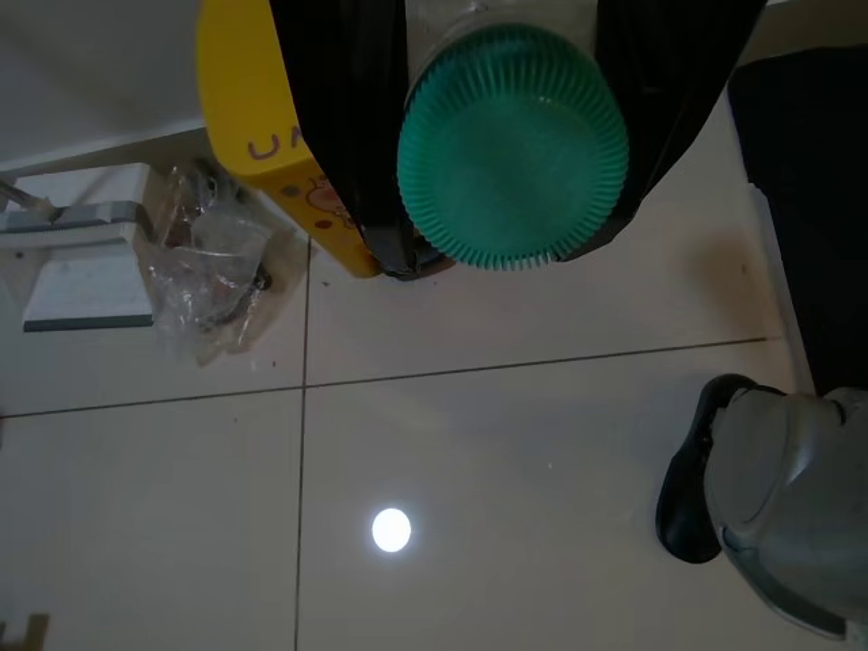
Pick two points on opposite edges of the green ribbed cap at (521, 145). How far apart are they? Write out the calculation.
Real size ~ 2.9 cm
Edges: (399, 145), (628, 145)
Size in the image = 628 - 399 = 229 px
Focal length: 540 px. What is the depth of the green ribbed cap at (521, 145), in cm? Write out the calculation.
Depth = focal length * real size / size in the image = 540 * 2.9 / 229 = 6.8 cm
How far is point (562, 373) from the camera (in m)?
0.568
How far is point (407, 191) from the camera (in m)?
0.071
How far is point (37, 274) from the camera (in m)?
0.769
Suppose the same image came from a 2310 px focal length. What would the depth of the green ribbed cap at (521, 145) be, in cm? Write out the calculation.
Depth = focal length * real size / size in the image = 2310 * 2.9 / 229 = 29.3 cm
